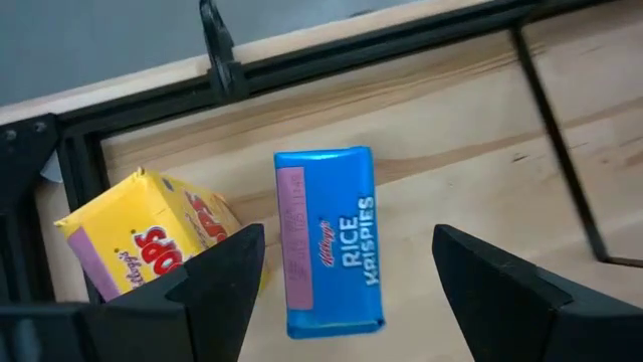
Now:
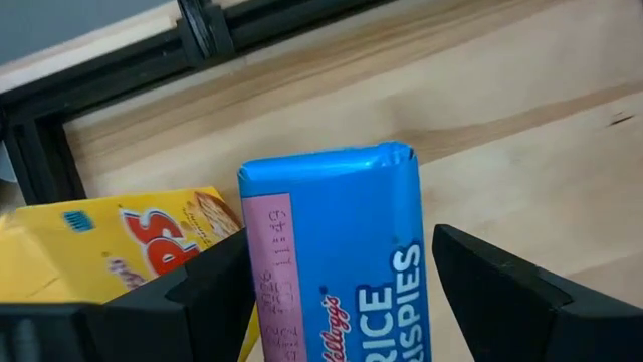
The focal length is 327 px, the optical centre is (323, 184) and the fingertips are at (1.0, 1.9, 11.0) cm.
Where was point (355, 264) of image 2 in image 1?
[338, 204]
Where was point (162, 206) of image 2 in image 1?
[197, 195]
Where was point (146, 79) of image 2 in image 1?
[177, 110]
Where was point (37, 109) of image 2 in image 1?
[86, 126]
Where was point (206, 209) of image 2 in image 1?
[221, 206]
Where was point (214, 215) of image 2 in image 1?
[226, 212]
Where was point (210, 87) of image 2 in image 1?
[225, 119]
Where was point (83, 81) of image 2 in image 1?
[125, 109]
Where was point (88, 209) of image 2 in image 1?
[171, 181]
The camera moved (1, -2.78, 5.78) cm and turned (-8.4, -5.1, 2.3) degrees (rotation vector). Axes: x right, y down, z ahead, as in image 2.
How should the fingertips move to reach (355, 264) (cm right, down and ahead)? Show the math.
Match in image 1: (338, 204)
Lens distortion: small
Corrected for the turn = (338, 204) rotated by (8.4, 5.1, -2.3) degrees = (367, 155)
Parallax in y = 155 - 264 = -109 px
Pixels from centre = 155 - 184 = -29 px
Depth = (focal length * move down - pixels from centre * move ahead) / parallax = (327 * (-2.78) - (-29) * 5.78) / (-109) = (-909.06 - (-167.62)) / (-109) = -741.44 / (-109) = 6.8 cm
Right of the camera = (x - centre x) * depth / focal length = (355 - 323) * 6.8 / 327 = 0.7 cm
Down from the camera = (y - centre y) * depth / focal length = (264 - 184) * 6.8 / 327 = 1.7 cm
From the fingertips = (right, down, depth) - fingertips = (0.7, 1.7, 6.8) - (1.0, 1.9, 11.0) = (-0.3, -0.2, -4.2) cm
Between the fingers? maybe
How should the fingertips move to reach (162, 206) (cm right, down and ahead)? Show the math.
Match in image 1: (197, 195)
Lens distortion: small
Corrected for the turn = (197, 195) rotated by (8.4, 5.1, -2.3) degrees = (229, 152)
Parallax in x = 229 - 162 = 67 px
Pixels from centre = 229 - 323 = -94 px
Depth = (focal length * move right - pixels from centre * move ahead) / parallax = (327 * 1 - (-94) * 5.78) / 67 = (327 - (-543.32)) / 67 = 870.32 / 67 = 13.0 cm
Right of the camera = (x - centre x) * depth / focal length = (162 - 323) * 13.0 / 327 = -6.4 cm
Down from the camera = (y - centre y) * depth / focal length = (206 - 184) * 13.0 / 327 = 0.9 cm
From the fingertips = (right, down, depth) - fingertips = (-6.4, 0.9, 13.0) - (1.0, 1.9, 11.0) = (-7.4, -1.0, 2.0) cm
Between the fingers? no
